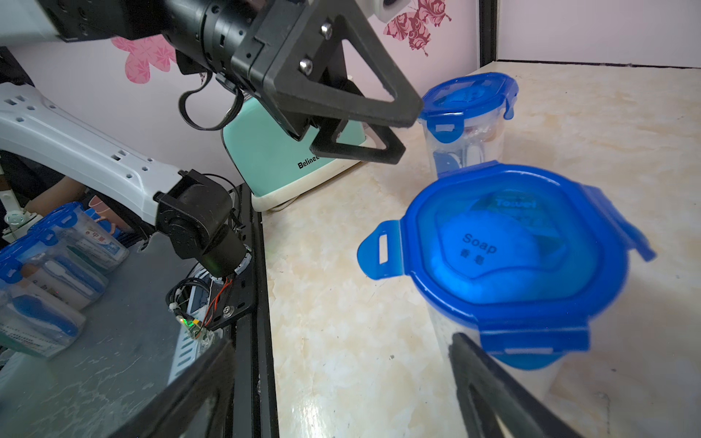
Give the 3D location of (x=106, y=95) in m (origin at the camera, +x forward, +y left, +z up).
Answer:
(0.507, 0.486, 0.223)

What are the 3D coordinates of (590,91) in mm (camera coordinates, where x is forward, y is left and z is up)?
(417, -424, 190)

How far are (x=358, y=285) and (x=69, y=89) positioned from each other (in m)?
0.665

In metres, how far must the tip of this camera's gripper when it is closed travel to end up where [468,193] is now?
0.097

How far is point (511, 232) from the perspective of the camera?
109 mm

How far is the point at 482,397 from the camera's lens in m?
0.077

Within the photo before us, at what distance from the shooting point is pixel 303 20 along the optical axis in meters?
0.128

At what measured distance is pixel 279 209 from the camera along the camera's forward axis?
0.500m

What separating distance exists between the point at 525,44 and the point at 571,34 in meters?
0.100

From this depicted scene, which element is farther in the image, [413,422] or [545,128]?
[545,128]

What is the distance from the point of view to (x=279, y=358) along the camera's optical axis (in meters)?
0.272

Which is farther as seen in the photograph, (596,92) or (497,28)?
(497,28)

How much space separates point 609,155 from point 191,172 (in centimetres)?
54.4

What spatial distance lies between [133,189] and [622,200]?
1.793ft

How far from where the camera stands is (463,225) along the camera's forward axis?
0.398 ft

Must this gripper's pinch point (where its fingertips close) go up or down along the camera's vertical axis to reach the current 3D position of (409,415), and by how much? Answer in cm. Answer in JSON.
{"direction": "down", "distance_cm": 10.2}

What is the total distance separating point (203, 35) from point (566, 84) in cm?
60.0

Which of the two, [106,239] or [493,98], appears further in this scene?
[106,239]

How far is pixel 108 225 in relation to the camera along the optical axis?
596 mm

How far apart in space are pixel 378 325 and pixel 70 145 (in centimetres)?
39.1

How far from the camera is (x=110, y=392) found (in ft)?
1.031

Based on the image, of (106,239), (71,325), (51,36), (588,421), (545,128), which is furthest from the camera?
(106,239)

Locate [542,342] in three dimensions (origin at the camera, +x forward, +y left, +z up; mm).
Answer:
(89, -73, -45)

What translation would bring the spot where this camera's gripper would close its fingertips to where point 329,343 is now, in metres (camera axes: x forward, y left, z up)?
(0.168, 0.014, -0.082)

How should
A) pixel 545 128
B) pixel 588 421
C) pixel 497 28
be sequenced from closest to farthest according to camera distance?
pixel 588 421, pixel 545 128, pixel 497 28

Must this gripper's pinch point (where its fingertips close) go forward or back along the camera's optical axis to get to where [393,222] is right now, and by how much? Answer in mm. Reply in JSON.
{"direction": "forward", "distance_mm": 44}

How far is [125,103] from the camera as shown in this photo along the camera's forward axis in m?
0.524
